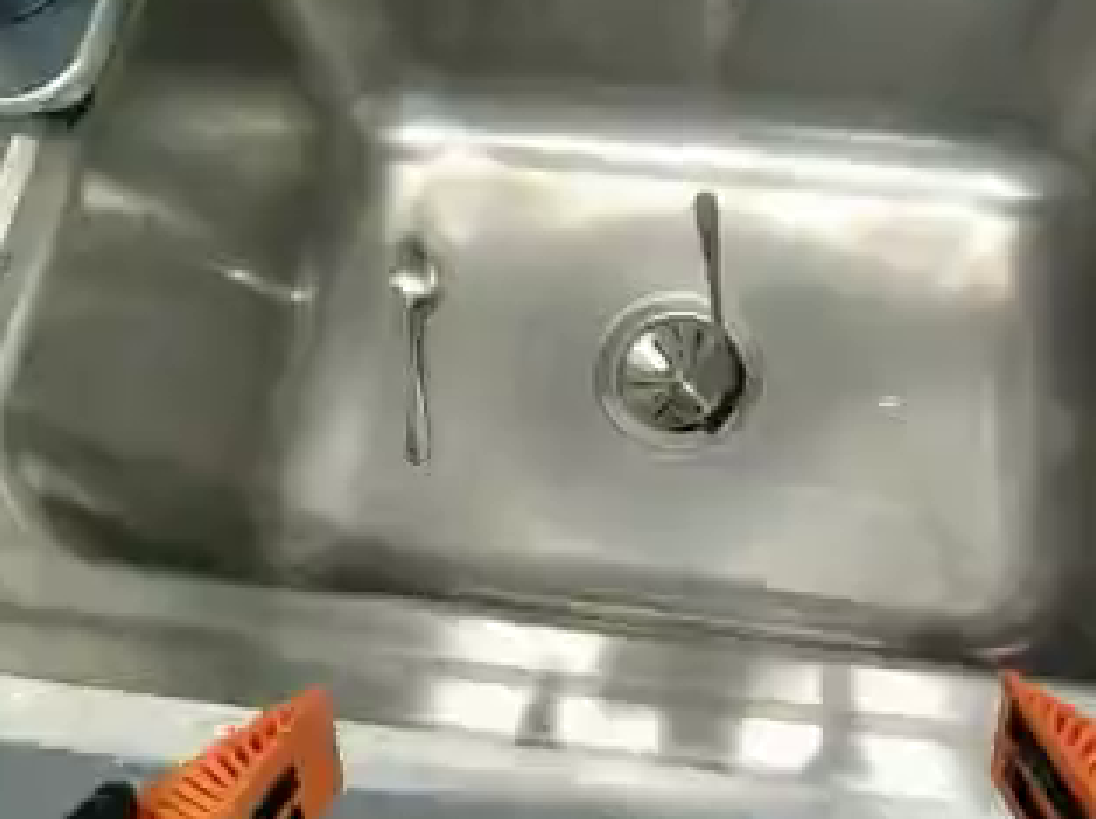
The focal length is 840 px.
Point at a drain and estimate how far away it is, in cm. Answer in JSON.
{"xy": [677, 383], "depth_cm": 57.6}
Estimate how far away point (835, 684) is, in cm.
30.7
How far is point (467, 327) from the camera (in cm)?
58.2
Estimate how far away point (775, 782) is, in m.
0.301
